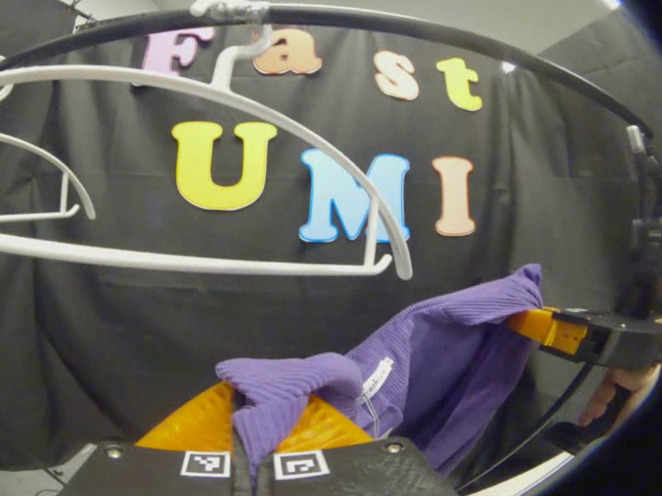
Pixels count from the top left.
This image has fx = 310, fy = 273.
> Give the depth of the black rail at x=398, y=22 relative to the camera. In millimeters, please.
160 millimeters.
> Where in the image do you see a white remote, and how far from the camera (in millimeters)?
White remote not visible.
